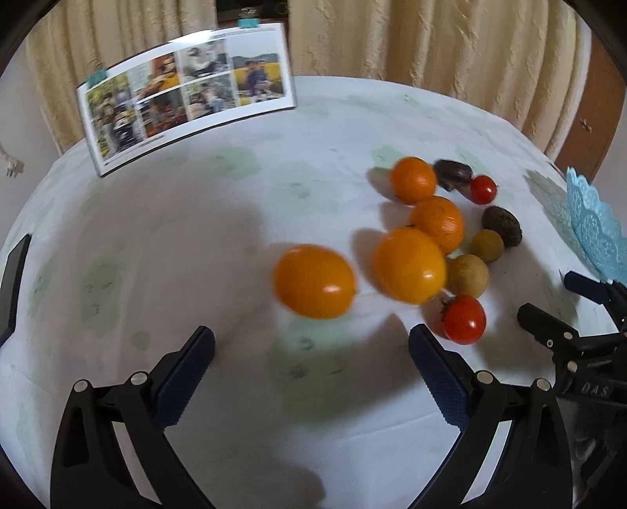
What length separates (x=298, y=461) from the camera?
80 mm

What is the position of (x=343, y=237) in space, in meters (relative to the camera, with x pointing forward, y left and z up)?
(0.155, -0.021, 0.013)

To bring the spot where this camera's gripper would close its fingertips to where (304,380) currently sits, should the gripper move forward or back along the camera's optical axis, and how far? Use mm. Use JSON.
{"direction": "back", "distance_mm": 27}

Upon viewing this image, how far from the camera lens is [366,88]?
34.5 cm

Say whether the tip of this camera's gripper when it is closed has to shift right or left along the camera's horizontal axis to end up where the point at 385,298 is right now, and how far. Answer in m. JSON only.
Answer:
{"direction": "right", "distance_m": 0.042}

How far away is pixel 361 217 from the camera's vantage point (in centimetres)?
16.6

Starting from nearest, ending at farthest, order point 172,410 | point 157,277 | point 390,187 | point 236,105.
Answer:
point 172,410 → point 157,277 → point 390,187 → point 236,105

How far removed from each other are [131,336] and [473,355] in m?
0.203

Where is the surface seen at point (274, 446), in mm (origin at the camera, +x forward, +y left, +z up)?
(84, 17, -87)

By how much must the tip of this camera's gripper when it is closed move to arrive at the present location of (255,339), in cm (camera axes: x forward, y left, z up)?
(-1.5, 2.8, -0.7)

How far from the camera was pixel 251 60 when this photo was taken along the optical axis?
0.230 m

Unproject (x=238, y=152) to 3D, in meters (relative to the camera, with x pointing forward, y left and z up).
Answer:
(0.220, 0.074, 0.107)

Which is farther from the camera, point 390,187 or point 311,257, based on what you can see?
point 390,187

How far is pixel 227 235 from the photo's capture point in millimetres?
156

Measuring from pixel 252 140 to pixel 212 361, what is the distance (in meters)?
0.222

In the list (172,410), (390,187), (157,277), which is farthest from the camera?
(390,187)

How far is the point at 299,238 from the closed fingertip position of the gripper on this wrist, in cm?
5.3

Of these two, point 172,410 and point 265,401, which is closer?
point 172,410

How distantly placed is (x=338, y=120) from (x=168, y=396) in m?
0.316

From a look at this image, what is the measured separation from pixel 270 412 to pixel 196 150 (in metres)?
0.258

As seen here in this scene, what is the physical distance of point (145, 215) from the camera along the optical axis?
0.169 metres

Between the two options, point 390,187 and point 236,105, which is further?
point 236,105

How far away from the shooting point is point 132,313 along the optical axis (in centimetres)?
11.8

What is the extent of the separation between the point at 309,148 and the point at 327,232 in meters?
0.114

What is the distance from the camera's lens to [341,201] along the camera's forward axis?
0.176 metres

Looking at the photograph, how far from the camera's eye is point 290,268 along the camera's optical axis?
10.7cm

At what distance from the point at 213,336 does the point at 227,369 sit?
0.018 meters
